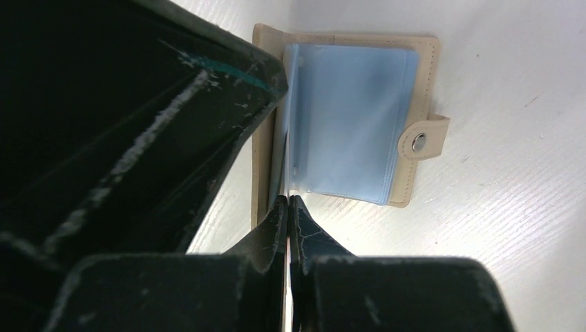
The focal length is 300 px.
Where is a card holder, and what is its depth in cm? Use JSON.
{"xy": [408, 131], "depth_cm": 16.1}
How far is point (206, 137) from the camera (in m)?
0.078
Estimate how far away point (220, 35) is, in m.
0.072
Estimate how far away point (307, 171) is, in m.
0.196
